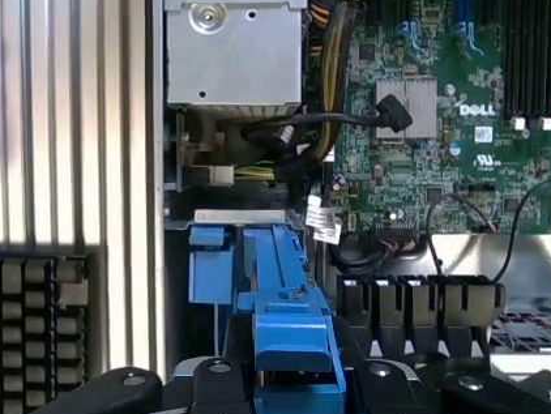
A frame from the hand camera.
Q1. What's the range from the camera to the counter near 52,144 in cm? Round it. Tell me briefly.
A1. The counter near 52,144 is at a depth of 41 cm.

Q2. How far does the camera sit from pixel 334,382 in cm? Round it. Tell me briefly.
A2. The z-distance from the camera to pixel 334,382 is 11 cm.

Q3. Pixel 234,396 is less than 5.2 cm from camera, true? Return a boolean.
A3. False

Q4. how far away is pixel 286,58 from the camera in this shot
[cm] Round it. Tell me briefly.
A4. The z-distance from the camera to pixel 286,58 is 24 cm.

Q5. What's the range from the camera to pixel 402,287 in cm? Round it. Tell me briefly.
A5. The z-distance from the camera to pixel 402,287 is 33 cm.

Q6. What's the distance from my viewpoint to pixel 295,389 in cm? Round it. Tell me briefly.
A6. Measured from the camera, pixel 295,389 is 11 cm away.

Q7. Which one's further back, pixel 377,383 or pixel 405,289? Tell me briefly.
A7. Of pixel 377,383 and pixel 405,289, the more remote from the camera is pixel 405,289.

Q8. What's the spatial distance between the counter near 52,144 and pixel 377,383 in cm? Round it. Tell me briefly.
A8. A straight line from the counter near 52,144 to pixel 377,383 would be 37 cm long.

